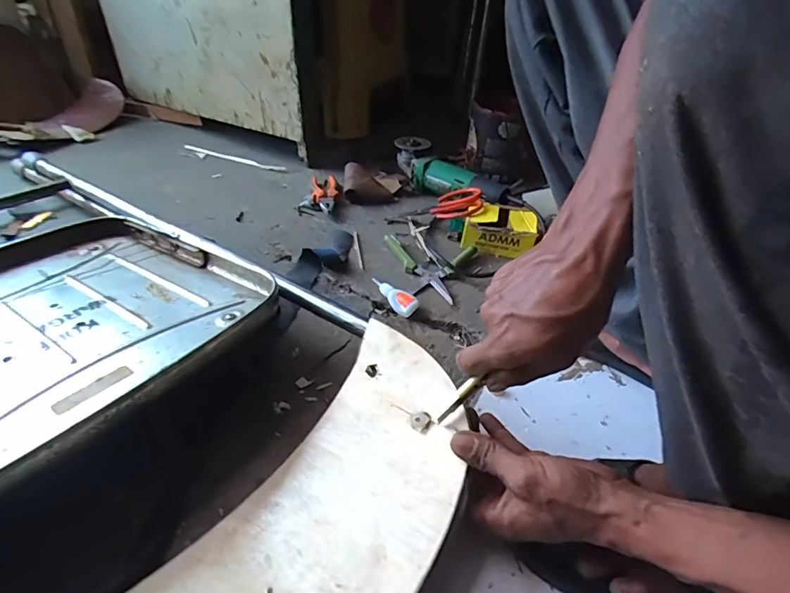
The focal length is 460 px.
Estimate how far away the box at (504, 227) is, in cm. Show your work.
Edge pixels: (462, 231), (540, 230)
Actual size: about 13.4 cm
Size in pixels = sqrt((540 - 462)^2 + (231 - 230)^2) = 78 px
Depth = focal length * actual size / size in pixels = 460 * 13.4 / 78 = 79.0 cm
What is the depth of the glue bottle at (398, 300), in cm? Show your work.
Edge pixels: (372, 280), (419, 304)
Actual size: about 7.4 cm
Size in pixels = sqrt((419 - 372)^2 + (304 - 280)^2) = 53 px
Depth = focal length * actual size / size in pixels = 460 * 7.4 / 53 = 64.2 cm
